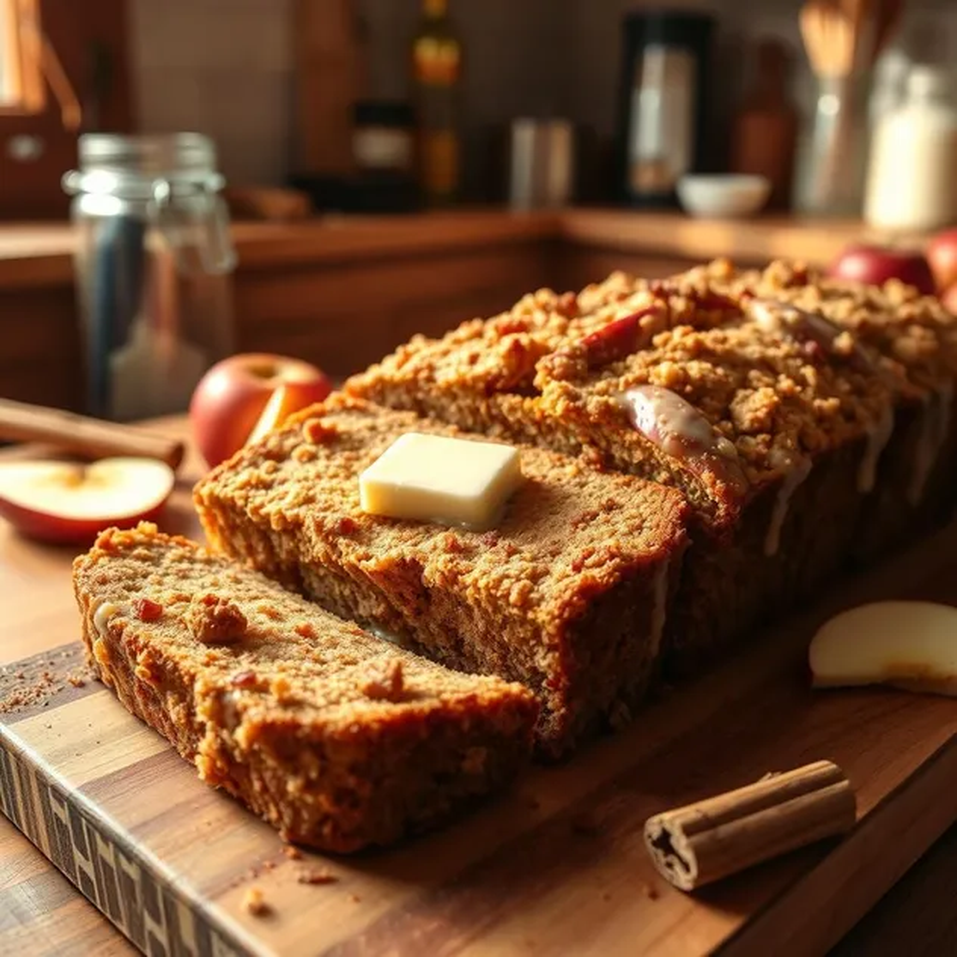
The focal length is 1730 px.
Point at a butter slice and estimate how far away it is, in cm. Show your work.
Position in the image: (441, 480)
Opposite edges: (359, 482), (521, 477)
Size in the image = √((521 - 359)² + (482 - 477)²) = 162 px
Actual size ≈ 3.4 cm
Distance from the camera = focal length × actual size / size in the image = 1730 × 3.4 / 162 = 36.3 cm
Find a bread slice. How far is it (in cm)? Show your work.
Position in the image: (468, 582)
Opposite edges: (209, 477), (659, 627)
Size in the image = √((659 - 209)² + (627 - 477)²) = 474 px
Actual size ≈ 9.6 cm
Distance from the camera = focal length × actual size / size in the image = 1730 × 9.6 / 474 = 35.0 cm
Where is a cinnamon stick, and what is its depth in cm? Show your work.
Position in the image: (750, 824)
Opposite edges: (651, 859), (853, 791)
Size in the image = √((853 - 651)² + (859 - 791)²) = 213 px
Actual size ≈ 3.8 cm
Distance from the camera = focal length × actual size / size in the image = 1730 × 3.8 / 213 = 30.9 cm
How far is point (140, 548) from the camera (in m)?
0.37
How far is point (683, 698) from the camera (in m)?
0.36
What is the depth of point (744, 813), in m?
0.31
